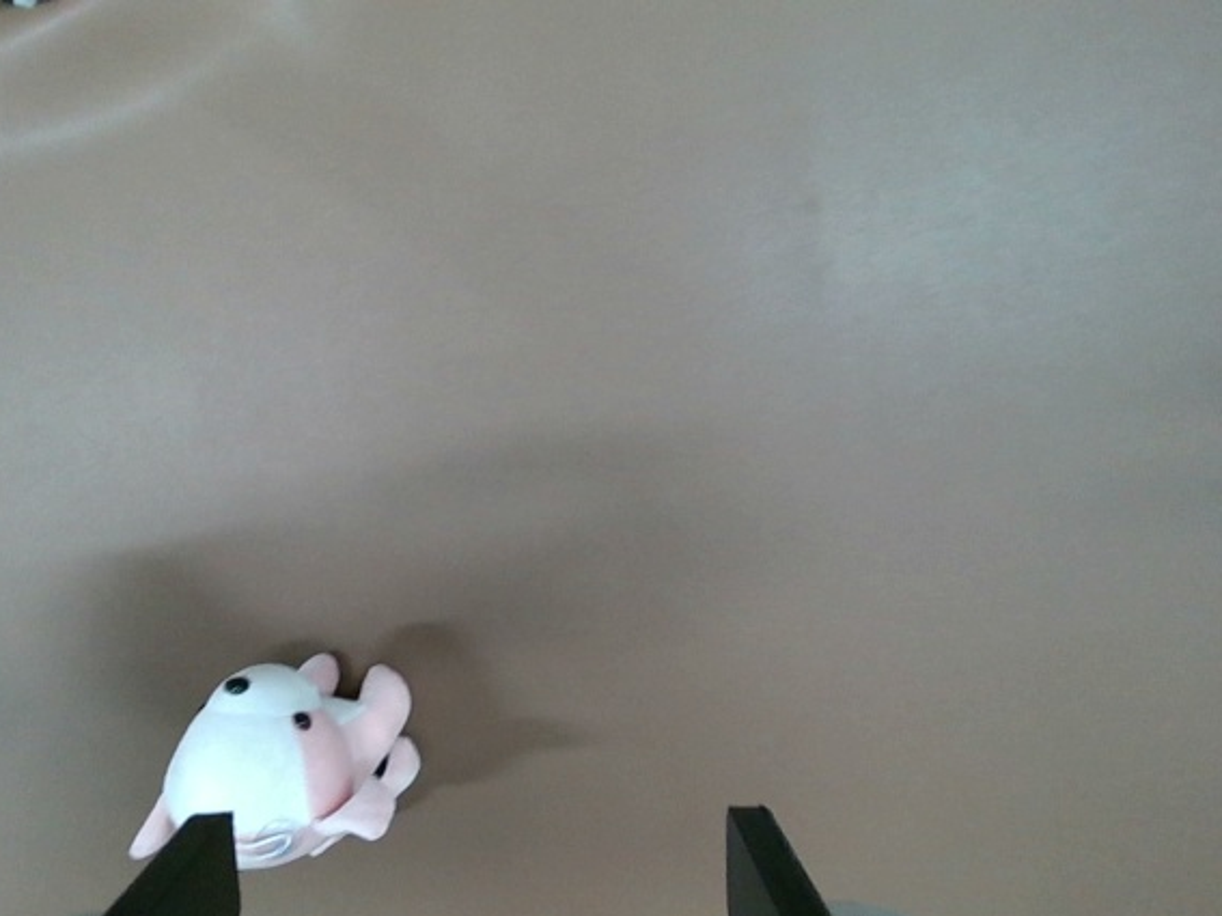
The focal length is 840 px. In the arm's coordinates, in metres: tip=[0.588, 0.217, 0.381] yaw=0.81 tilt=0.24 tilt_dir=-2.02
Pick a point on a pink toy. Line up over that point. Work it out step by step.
Pink toy: pixel (309, 766)
Where the gripper would land: (652, 502)
Gap right in the image ≈ -0.175 m
Gap up in the image ≈ -0.129 m
Image right, in the arm's axes = (cos(yaw), sin(yaw)) = (cos(0.81), sin(0.81)) = (0.689, 0.724)
Image up, in the arm's axes = (-sin(yaw), cos(yaw)) = (-0.724, 0.689)
Move = gap right × image right + gap up × image up = -0.175 × (0.689, 0.724) + (-0.129) × (-0.724, 0.689) = (-0.027, -0.216) m
New position = tip + move = (0.588, 0.217) + (-0.027, -0.216) = (0.561, 0.001) m
Distance to move = √((-0.027)² + (-0.216)²) = 0.218 m
Lined up already (within 0.02 m)? 0.218 ≥ 0.02, so no
